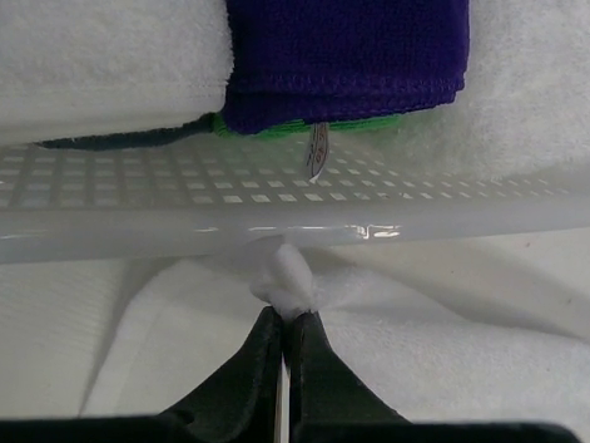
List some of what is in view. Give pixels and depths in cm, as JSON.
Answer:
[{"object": "basket", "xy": [288, 186], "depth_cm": 19.1}]

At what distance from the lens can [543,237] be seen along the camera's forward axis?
35.9cm

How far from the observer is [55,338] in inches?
9.82

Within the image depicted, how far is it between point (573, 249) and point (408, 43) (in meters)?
0.31

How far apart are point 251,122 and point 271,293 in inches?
2.15

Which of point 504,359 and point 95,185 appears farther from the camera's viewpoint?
point 504,359

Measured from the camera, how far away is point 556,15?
196 millimetres

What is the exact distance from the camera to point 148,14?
0.11 metres

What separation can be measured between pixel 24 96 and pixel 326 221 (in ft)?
0.34

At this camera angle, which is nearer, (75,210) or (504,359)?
(75,210)

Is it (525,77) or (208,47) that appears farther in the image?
(525,77)

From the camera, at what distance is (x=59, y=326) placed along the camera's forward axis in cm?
24.9

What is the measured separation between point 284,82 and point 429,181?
0.10m

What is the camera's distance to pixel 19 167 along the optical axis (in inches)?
6.91

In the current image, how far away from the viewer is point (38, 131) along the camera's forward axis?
0.10 meters

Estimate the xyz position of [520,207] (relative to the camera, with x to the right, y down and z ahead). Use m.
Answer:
(0.100, -0.006, 0.210)

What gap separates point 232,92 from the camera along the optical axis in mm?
157

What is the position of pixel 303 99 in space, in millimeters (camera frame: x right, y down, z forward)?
(3, -34, 138)
